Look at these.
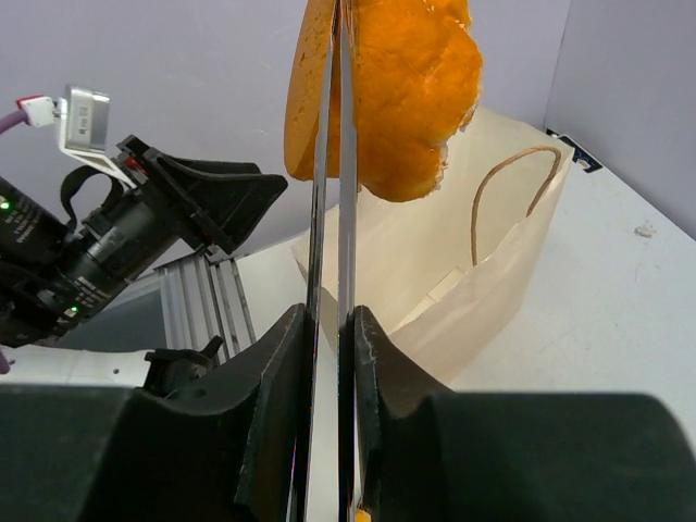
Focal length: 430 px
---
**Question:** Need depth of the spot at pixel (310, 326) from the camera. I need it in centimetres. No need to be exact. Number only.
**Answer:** 13

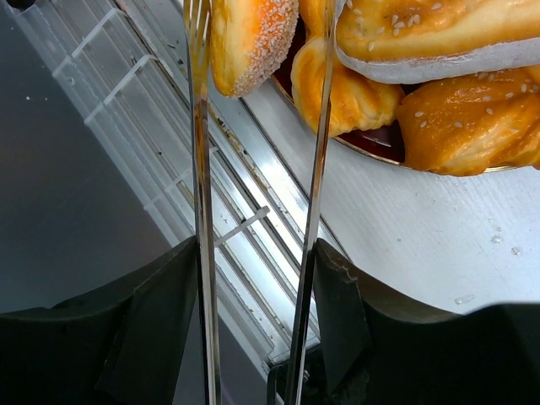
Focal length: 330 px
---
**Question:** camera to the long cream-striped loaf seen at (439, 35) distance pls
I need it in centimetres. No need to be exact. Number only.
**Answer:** 15

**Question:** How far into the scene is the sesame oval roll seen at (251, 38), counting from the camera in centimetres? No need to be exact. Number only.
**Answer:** 18

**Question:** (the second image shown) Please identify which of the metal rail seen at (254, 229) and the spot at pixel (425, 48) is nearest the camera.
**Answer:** spot at pixel (425, 48)

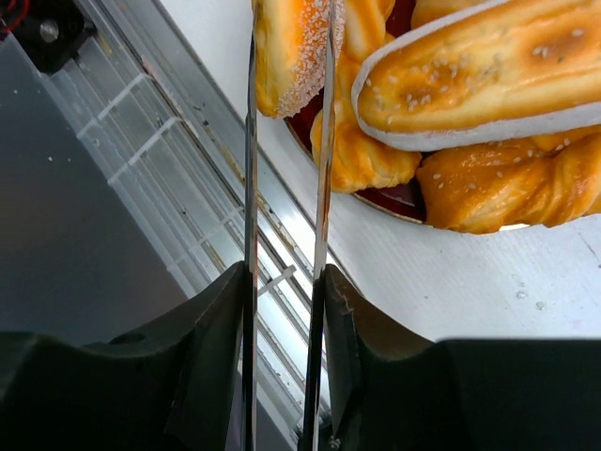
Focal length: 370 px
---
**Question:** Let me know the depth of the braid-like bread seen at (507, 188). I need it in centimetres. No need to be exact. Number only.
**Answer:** 21

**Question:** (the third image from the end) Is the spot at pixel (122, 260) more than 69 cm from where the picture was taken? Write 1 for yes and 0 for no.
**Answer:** 0

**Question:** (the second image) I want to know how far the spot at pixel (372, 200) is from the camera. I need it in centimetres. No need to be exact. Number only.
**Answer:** 26

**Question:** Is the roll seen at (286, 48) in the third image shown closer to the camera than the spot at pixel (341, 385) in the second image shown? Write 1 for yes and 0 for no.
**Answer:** 0

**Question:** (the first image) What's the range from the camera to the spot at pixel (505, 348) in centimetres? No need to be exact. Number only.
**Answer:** 61

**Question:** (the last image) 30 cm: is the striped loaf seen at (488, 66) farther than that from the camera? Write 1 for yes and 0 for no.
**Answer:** 0

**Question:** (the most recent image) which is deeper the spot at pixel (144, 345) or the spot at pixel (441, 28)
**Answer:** spot at pixel (441, 28)

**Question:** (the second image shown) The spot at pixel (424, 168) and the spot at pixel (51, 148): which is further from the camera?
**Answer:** spot at pixel (51, 148)

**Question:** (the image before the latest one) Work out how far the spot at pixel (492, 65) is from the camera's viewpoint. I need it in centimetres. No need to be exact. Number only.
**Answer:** 16

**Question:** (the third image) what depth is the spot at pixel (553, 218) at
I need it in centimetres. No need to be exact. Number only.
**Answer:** 21

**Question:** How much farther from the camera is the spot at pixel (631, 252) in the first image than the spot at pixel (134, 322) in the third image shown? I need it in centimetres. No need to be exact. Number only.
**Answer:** 31

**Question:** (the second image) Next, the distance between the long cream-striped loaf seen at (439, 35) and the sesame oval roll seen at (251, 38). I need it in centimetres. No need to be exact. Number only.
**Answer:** 9

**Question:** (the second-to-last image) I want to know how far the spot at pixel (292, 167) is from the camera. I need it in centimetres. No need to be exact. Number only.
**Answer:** 27

